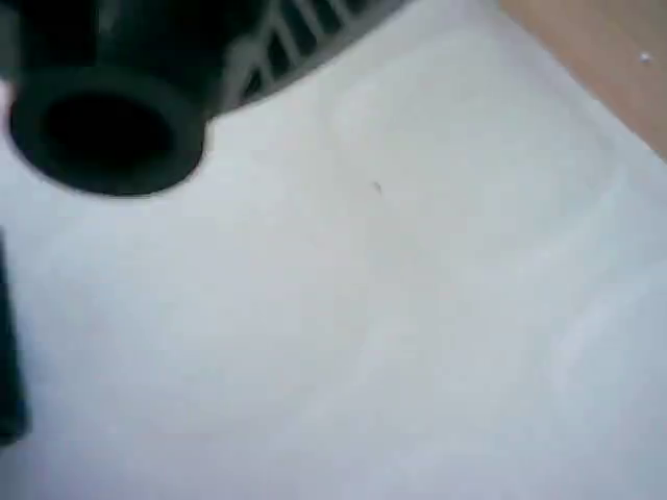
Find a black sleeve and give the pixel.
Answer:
(104, 126)

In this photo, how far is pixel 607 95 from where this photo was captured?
0.182 meters

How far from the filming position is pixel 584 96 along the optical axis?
0.599ft

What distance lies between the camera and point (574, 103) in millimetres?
183
